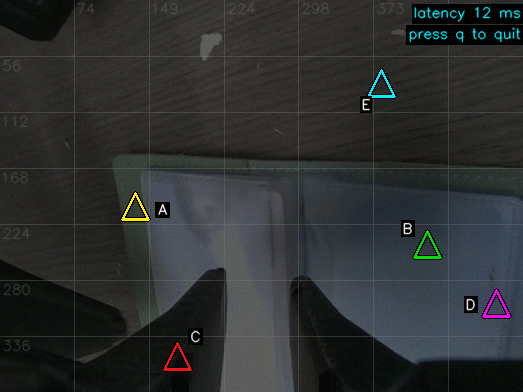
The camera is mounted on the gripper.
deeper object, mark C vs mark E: Mark E.
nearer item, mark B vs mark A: Mark B.
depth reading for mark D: 135 millimeters.
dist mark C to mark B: 86 millimeters.
